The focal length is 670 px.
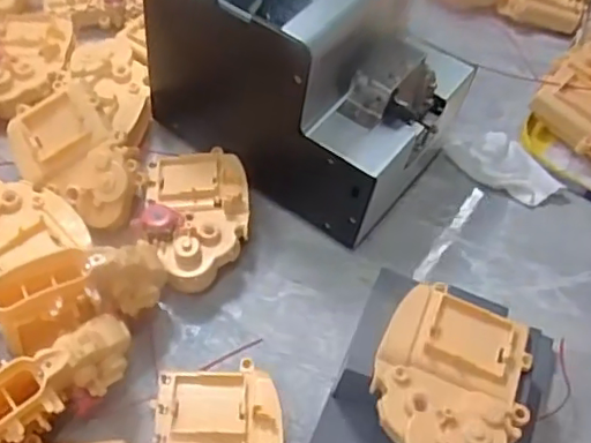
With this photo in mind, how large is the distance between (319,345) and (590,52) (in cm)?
31.8

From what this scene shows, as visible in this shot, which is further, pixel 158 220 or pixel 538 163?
pixel 538 163

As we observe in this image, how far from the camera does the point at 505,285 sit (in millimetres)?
462

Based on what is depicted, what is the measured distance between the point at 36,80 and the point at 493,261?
350 mm

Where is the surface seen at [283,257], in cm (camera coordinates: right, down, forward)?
(-0.9, 2.4, 45.2)

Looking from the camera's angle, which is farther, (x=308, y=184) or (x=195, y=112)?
(x=195, y=112)

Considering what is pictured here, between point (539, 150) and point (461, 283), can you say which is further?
point (539, 150)

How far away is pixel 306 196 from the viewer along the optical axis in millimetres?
446

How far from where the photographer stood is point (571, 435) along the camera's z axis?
0.406 m

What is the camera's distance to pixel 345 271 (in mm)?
451

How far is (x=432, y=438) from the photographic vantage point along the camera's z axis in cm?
33.3

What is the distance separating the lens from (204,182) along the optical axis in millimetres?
438

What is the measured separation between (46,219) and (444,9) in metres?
0.387

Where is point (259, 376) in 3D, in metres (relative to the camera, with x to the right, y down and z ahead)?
(-0.021, 0.085, 0.372)

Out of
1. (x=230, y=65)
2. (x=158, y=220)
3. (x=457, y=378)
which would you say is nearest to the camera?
(x=457, y=378)

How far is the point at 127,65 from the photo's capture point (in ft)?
1.603

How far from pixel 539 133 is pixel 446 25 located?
0.422 ft

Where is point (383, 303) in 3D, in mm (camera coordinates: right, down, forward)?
(54, 52, 435)

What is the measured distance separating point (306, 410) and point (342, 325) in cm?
5.9

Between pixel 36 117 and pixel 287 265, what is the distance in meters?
0.197

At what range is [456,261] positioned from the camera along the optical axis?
1.524 ft

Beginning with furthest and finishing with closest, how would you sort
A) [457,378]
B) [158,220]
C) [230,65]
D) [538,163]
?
1. [538,163]
2. [230,65]
3. [158,220]
4. [457,378]

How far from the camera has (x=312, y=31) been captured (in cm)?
39.1
